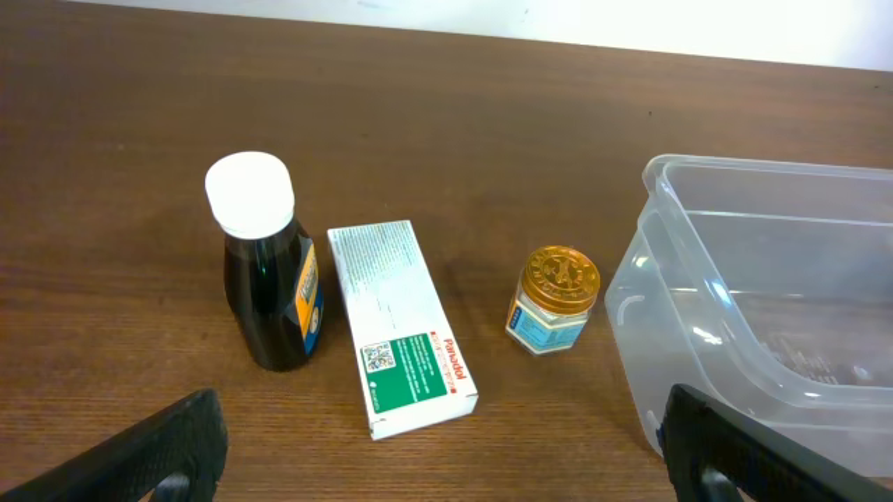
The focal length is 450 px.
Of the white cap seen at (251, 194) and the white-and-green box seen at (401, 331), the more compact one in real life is the white cap.
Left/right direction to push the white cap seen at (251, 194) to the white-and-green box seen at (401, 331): right.
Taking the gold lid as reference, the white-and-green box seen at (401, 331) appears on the left side in the photo.
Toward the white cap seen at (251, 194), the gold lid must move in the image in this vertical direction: up.
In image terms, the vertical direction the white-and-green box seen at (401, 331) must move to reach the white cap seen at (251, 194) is up.
